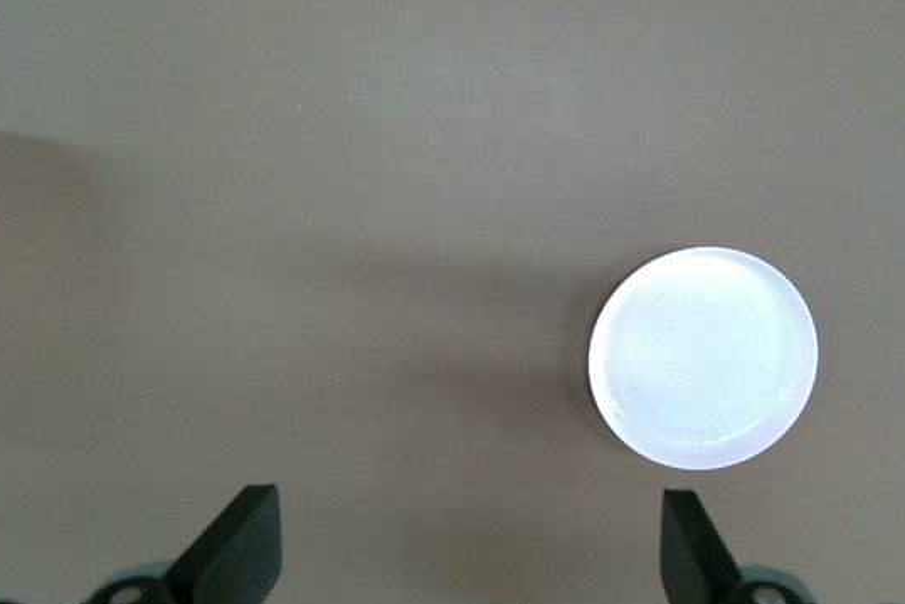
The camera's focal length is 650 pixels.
### how far left-right is the white plate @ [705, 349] relative to the hand
right by 16.7cm

### How far forward of the tool tip is the white plate, along the tool axis?
36.7cm

